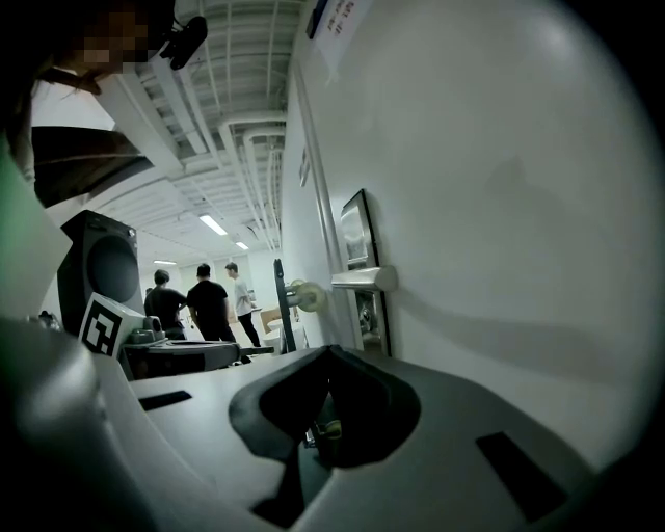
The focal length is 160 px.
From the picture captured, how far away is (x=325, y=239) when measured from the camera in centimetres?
42.4

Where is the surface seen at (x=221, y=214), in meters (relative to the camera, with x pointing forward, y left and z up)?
(2.546, 2.087, 1.026)

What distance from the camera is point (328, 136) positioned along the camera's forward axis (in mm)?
275

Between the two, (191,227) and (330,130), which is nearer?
(330,130)

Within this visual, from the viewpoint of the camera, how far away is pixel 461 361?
0.361ft

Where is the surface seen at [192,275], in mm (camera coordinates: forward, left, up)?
(3880, 4248, -228)

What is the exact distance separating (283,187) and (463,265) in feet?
6.250

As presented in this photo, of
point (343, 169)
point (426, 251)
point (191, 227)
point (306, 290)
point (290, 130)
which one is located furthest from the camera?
point (191, 227)

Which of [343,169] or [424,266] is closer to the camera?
[424,266]

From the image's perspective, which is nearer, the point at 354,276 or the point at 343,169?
the point at 354,276

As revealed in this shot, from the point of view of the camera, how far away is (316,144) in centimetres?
36.2

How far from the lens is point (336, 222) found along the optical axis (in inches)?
12.87

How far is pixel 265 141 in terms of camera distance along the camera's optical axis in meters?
1.145

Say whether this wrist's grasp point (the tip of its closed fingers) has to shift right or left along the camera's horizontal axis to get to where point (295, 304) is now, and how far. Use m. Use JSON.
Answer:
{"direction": "left", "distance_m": 0.128}

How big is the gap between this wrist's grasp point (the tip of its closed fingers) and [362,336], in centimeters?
19.5

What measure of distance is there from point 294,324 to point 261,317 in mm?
1024

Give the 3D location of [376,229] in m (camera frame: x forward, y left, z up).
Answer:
(0.208, -0.062, 0.054)

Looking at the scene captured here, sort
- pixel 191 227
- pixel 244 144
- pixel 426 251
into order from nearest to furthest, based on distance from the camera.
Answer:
pixel 426 251 → pixel 244 144 → pixel 191 227

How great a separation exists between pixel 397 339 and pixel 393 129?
26.5cm

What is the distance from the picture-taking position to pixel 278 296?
528 mm

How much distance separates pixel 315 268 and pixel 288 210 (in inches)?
38.85

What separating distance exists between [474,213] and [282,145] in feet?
5.337

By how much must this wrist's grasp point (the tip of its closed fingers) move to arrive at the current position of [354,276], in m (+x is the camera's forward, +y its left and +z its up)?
(0.049, -0.030, 0.044)

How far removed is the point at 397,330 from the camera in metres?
0.201

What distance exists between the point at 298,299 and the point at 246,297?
2342mm

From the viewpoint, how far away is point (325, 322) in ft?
2.419

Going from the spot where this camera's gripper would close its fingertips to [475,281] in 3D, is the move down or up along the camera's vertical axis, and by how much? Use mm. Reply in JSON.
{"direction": "up", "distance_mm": 43}
